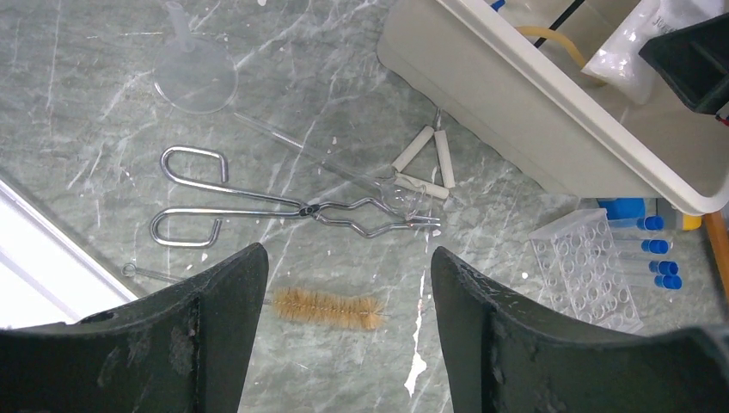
the depth at point <206, 310>?
Somewhere near 92 mm.
What distance separates point <353, 203> from the camera?
About 331 mm.
Range to point <249, 124>?
It's 307 mm away.
